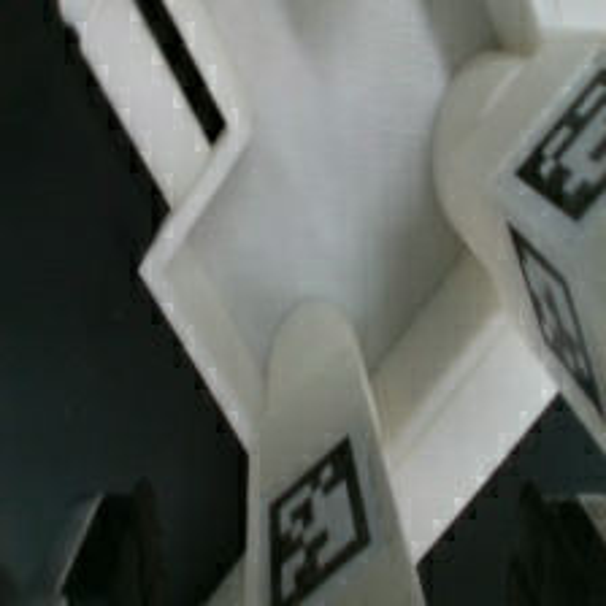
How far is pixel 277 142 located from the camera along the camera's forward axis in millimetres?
135

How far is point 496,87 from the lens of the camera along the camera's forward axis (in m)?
0.112

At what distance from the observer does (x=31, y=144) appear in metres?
0.128

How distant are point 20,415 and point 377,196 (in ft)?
0.419

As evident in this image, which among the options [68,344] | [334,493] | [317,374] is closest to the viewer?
[334,493]

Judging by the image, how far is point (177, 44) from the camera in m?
0.125

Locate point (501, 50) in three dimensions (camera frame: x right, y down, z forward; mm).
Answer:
(59, -42, 131)

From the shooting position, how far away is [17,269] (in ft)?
0.444

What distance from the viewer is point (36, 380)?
0.471 ft

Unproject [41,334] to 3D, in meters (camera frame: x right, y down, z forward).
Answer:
(-0.087, 0.007, 0.140)

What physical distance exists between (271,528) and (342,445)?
0.019 m

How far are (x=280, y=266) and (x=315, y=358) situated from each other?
0.089ft

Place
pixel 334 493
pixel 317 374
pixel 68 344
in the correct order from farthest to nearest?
pixel 68 344 → pixel 317 374 → pixel 334 493

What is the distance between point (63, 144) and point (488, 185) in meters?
0.119

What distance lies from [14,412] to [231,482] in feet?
0.243

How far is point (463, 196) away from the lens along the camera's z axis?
11.6 centimetres

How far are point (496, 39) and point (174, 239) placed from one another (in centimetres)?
10.2

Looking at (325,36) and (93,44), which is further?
(325,36)

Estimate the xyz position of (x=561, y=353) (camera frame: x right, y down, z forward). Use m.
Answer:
(0.055, 0.007, 0.093)

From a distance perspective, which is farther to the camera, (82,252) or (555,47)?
(82,252)

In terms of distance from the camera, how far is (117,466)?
0.152 meters

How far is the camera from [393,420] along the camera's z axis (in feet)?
0.439

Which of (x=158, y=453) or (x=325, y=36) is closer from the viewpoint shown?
(x=325, y=36)
